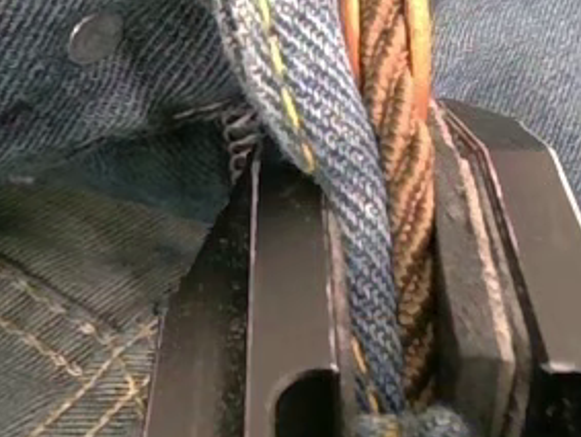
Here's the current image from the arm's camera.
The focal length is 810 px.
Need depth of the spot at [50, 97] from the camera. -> Its depth is about 3.5 in.
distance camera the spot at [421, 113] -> Maybe 2.8 in.
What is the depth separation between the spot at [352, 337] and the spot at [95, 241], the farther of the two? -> Just about 2.7 in.
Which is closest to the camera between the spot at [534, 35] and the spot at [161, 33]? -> The spot at [161, 33], it seems.
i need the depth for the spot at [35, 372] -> Roughly 5.0 in from the viewpoint.
